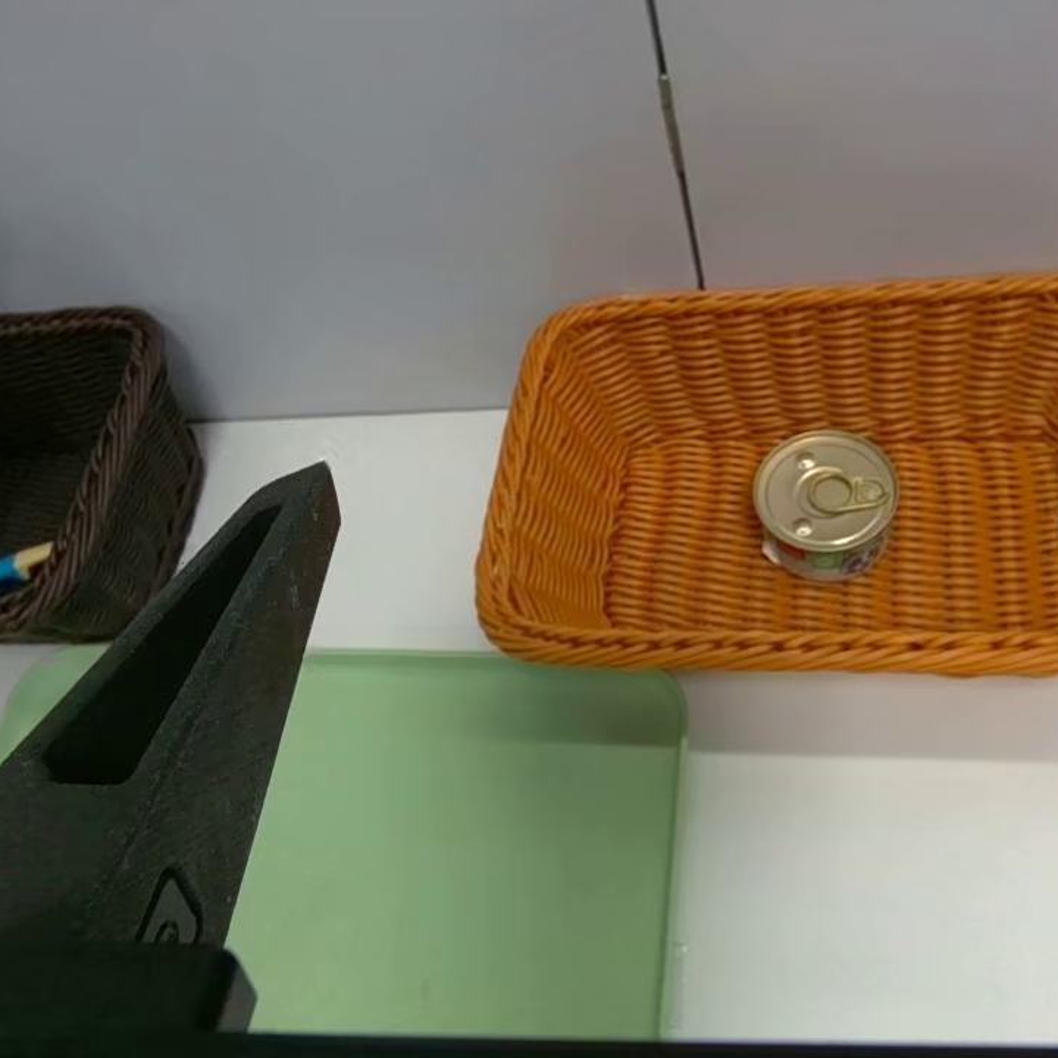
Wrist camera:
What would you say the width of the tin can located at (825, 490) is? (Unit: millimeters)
63 mm, roughly.

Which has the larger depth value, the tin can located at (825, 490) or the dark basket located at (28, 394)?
The dark basket is farther.

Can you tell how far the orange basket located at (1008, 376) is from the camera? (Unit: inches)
It's about 18.2 in away.

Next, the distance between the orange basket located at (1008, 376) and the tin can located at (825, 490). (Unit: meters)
~0.109 m

